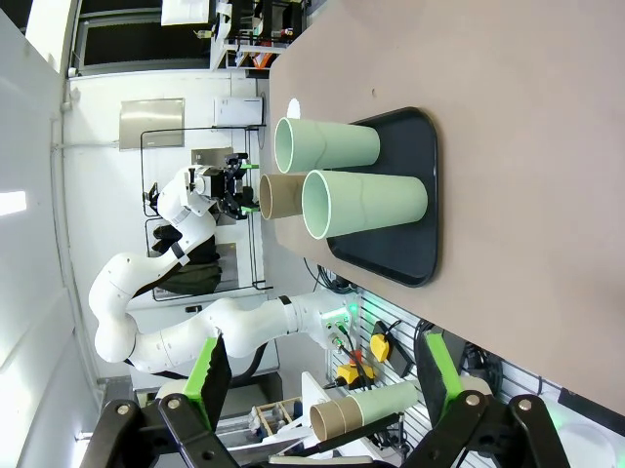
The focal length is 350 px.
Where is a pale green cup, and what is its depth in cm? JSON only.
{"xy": [342, 202], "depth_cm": 41.0}
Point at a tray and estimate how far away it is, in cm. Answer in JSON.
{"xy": [400, 253], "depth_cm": 55.0}
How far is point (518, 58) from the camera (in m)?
0.300
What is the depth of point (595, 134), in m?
0.240
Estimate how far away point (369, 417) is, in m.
0.702
